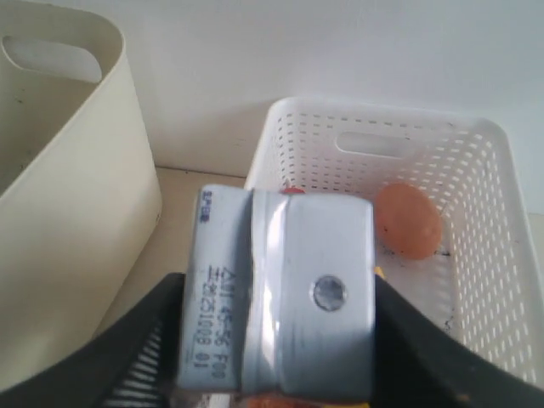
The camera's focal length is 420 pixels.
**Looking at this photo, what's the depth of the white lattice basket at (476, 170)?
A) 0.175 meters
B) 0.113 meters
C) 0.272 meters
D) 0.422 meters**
C

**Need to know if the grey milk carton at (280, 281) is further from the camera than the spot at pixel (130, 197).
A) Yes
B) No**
B

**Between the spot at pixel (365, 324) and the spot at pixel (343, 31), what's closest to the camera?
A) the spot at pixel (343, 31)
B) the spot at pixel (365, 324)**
B

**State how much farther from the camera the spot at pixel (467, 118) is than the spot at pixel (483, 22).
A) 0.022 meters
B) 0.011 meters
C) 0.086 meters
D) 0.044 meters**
D

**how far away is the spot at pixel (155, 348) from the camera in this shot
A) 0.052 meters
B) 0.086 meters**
B

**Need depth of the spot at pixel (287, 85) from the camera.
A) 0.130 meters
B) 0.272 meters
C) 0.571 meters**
B

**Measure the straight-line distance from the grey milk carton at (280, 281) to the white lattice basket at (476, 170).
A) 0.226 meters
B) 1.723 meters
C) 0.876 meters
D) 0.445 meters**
A

